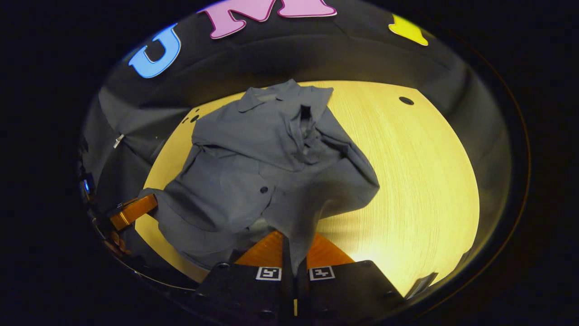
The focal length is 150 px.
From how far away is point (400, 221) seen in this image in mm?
171

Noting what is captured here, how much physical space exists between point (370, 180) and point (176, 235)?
1.288 feet

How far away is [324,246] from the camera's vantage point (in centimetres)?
9.9

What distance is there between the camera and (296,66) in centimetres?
38.9

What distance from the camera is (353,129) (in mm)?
300

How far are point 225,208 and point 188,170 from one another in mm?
191

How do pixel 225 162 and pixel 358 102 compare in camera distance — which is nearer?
pixel 225 162

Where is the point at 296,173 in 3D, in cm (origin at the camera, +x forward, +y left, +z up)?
(26.1, -1.1, -1.4)

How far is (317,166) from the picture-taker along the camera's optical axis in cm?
26.2

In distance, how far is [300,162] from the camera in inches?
10.24

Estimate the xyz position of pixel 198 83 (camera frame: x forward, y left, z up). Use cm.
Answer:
(41.6, 38.0, 39.5)

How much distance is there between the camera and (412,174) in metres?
0.208

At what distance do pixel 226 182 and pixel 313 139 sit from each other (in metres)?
0.201

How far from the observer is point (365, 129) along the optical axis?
29.3 cm

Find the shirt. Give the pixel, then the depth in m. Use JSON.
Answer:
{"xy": [271, 163], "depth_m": 0.277}

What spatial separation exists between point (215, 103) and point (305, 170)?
0.587 meters

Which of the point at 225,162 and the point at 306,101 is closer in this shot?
the point at 225,162
